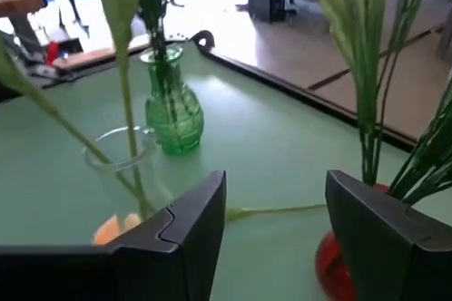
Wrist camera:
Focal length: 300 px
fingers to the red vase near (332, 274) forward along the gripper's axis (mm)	83
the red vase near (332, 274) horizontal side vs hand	right
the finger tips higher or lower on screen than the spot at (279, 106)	lower
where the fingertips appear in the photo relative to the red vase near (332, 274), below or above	above
